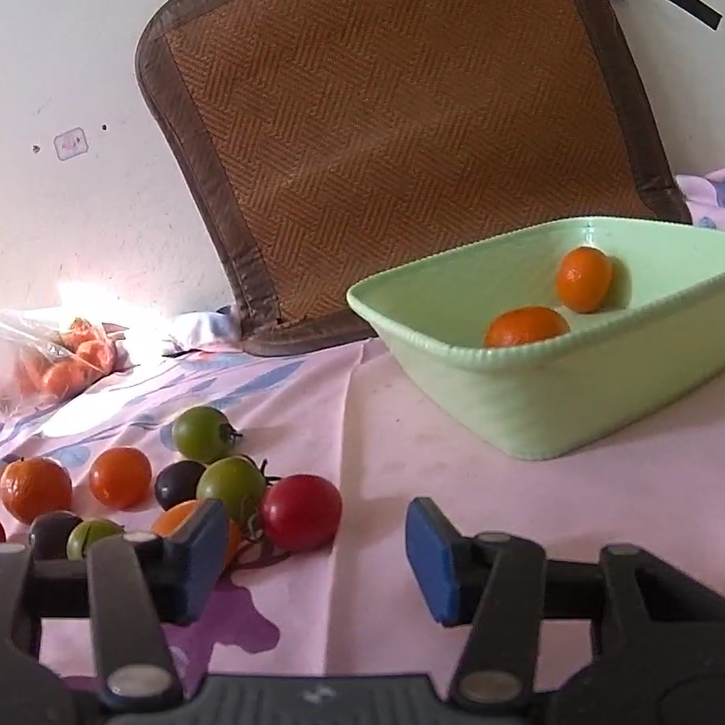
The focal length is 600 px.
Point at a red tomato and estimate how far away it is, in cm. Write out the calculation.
Pixel: (303, 505)
Edge pixels: (261, 513), (341, 513)
Apparent size = 341 - 261 = 80 px
True size ~ 2.8 cm
Distance from the camera = focal length * true size / apparent size = 600 * 2.8 / 80 = 21.0 cm
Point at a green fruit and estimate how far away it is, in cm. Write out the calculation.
Pixel: (206, 437)
Edge pixels: (180, 453), (226, 417)
Apparent size = sqrt((226 - 180)**2 + (453 - 417)**2) = 58 px
True size ~ 2.9 cm
Distance from the camera = focal length * true size / apparent size = 600 * 2.9 / 58 = 30.0 cm
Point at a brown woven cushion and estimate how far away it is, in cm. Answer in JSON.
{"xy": [414, 78], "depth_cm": 41.9}
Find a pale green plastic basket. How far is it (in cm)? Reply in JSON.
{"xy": [670, 325], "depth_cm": 18.6}
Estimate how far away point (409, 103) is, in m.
0.428
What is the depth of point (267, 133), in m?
0.457
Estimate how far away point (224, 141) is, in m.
0.465
